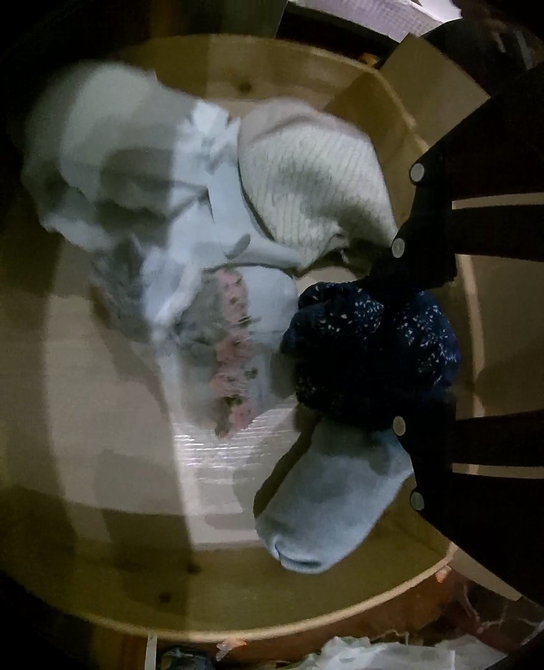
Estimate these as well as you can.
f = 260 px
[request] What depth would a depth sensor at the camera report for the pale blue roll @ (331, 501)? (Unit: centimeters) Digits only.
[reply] 8.9
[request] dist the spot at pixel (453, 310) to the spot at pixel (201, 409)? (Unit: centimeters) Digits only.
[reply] 13.2
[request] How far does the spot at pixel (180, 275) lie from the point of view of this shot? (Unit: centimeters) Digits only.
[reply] 8.8
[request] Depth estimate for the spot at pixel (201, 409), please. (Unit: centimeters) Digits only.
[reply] 11.6
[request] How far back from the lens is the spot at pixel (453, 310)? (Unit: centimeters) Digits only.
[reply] 10.7
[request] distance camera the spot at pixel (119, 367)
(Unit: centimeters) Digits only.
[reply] 10.8
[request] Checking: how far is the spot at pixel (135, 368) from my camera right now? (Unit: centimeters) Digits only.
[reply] 11.0
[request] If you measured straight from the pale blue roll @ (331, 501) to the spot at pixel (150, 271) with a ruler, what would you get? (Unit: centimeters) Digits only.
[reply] 11.3
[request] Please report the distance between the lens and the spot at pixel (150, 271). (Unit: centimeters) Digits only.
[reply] 8.1
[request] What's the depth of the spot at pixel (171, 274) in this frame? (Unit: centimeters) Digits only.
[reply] 8.6
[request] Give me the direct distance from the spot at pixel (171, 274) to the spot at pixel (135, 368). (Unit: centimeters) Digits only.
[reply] 5.5
